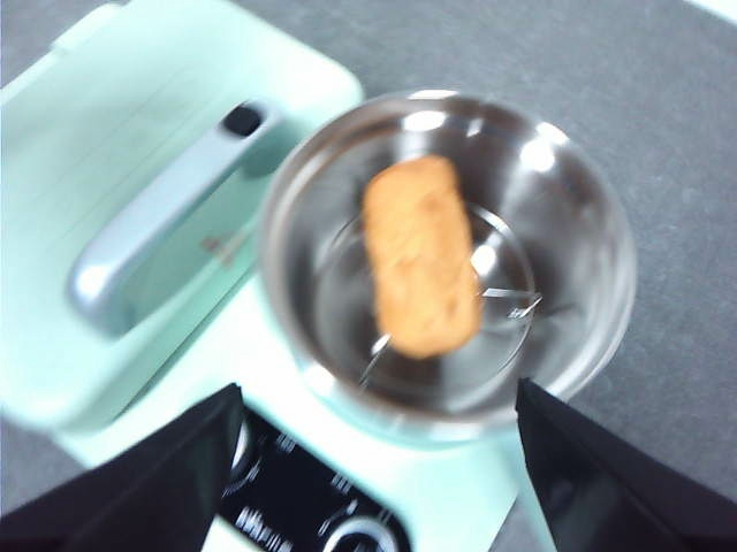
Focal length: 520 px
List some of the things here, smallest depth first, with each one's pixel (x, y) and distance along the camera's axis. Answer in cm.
- orange bread loaf: [418, 242]; 21.8 cm
- metal bowl: [548, 230]; 24.1 cm
- mint green stand mixer: [141, 154]; 28.5 cm

